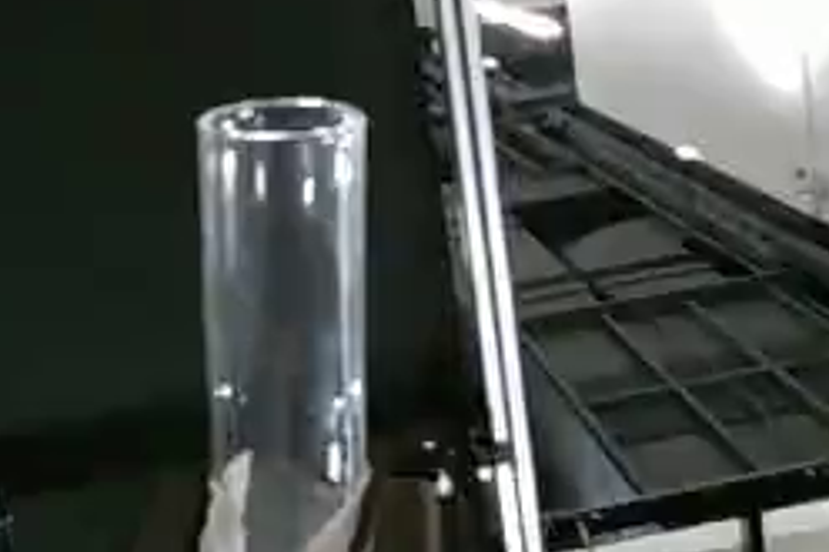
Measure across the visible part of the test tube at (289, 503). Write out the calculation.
Physical span ≈ 1.6 cm
Edge pixels: (208, 503), (356, 503)
Apparent span = 356 - 208 = 148 px
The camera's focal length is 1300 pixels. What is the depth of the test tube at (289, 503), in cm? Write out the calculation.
Depth = focal length · physical span / apparent span = 1300 · 1.6 / 148 = 14.1 cm
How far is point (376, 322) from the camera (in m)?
1.499
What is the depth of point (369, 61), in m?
1.456
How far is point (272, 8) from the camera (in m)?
1.431
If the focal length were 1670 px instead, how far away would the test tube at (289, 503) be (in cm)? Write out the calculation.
Depth = focal length · physical span / apparent span = 1670 · 1.6 / 148 = 18.1 cm
